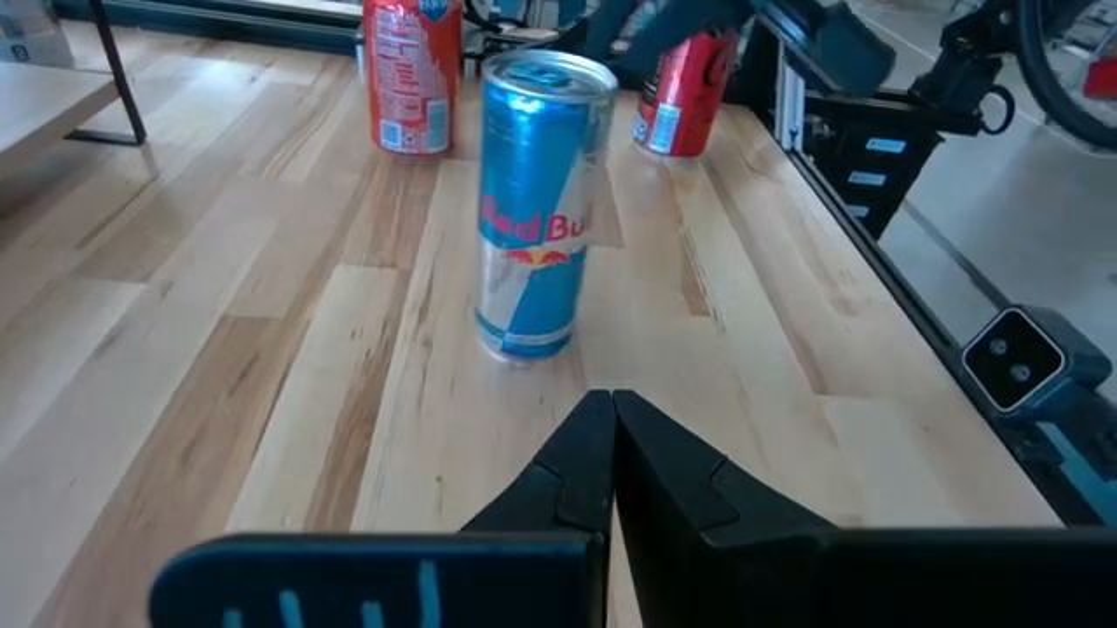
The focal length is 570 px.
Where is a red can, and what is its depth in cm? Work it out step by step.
Position in the image: (412, 27)
Opposite edges: (367, 77), (456, 77)
Apparent size = 456 - 367 = 89 px
True size ≈ 6.1 cm
Depth = focal length × true size / apparent size = 570 × 6.1 / 89 = 39.1 cm
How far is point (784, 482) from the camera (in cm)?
25.7
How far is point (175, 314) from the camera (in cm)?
28.0
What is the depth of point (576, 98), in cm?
20.7
